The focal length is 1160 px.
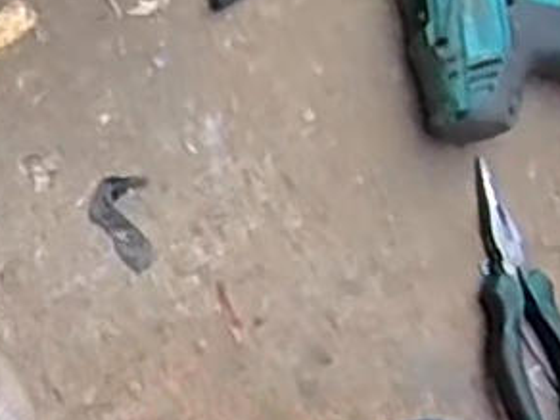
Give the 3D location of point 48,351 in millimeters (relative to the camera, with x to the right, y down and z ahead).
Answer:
(-116, 72, 578)

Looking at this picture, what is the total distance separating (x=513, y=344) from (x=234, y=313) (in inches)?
5.73

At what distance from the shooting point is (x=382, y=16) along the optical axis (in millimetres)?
653

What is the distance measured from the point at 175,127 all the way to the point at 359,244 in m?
0.117

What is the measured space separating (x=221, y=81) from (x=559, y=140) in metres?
0.191

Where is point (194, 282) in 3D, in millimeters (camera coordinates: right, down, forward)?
(-45, 38, 605)

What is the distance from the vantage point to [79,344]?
58.3 centimetres

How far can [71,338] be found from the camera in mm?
582

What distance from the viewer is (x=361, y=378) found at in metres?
0.625

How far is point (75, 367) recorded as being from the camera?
58.1 centimetres

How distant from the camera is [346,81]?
2.099 feet

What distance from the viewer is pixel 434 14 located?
2.025 feet

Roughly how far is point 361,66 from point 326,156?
0.181 ft

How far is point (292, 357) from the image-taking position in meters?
0.616

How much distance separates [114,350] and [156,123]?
12.1 centimetres

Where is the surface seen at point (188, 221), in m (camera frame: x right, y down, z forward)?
(-0.048, 0.006, 0.609)

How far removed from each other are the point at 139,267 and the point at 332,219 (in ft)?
0.357

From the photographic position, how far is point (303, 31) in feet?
2.099
